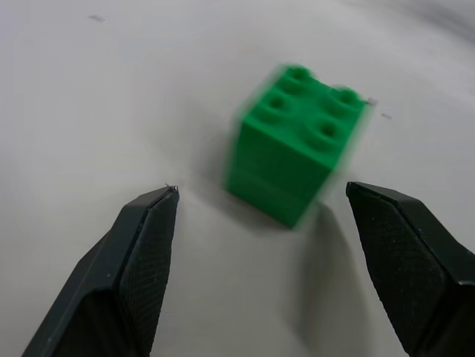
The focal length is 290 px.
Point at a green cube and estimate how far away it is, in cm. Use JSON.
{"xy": [297, 126], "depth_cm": 8.8}
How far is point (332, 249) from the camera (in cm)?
10.6
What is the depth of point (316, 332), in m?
0.09
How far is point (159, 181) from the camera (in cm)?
11.4
